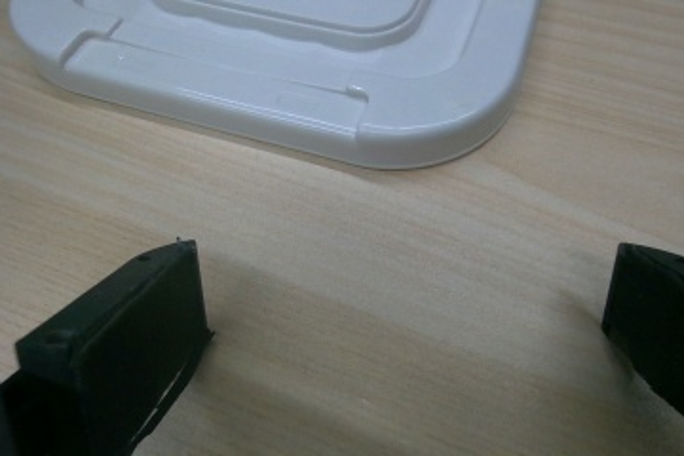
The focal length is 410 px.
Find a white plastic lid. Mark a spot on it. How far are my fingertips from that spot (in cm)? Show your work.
Where the fingertips would meet: pixel (398, 251), depth ≈ 11.2 cm
White plastic lid: pixel (365, 82), depth ≈ 11.6 cm
Ahead = object depth - fingertip depth = 11.6 - 11.2 = 0.4 cm
Right of the fingertips ≈ -0.9 cm
Down from the fingertips ≈ -4.7 cm
Distance = sqrt(ahead^2 + right^2 + down^2) = sqrt(0.4^2 + (-0.9)^2 + (-4.7)^2) = 4.8 cm
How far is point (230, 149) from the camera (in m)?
0.12
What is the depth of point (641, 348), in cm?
7.6
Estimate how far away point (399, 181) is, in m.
0.12
